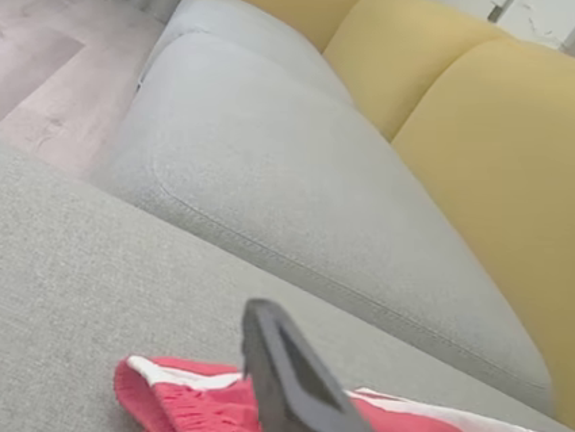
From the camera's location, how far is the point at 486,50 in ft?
5.343

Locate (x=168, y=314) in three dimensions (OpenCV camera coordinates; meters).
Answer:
(-0.069, 0.058, 0.386)

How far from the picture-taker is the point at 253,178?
77.5 cm

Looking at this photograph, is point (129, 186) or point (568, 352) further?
point (568, 352)

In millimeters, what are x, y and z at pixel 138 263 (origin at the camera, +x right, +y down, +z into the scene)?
(-95, 30, 425)

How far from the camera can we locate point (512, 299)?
1064 mm

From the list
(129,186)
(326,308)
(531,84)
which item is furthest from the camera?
(531,84)

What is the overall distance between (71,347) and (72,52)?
208.1cm

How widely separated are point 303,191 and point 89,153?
0.897m

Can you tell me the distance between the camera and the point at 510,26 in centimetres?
232.2

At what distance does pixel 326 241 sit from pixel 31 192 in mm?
389

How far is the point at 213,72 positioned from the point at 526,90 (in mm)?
576

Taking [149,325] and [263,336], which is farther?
[149,325]

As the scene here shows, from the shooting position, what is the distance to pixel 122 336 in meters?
0.339

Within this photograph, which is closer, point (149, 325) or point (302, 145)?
point (149, 325)

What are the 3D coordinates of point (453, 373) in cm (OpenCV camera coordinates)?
(12.8, 12.6, 57.0)

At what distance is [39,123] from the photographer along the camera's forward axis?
152.3 centimetres

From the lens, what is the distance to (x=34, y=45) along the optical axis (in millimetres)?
2027

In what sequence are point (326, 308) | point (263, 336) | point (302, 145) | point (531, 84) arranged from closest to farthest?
point (263, 336) < point (326, 308) < point (302, 145) < point (531, 84)

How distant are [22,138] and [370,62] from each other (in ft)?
3.940

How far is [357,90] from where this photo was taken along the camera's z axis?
7.190 feet

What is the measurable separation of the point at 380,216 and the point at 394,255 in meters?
0.095

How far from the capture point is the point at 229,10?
7.438 ft
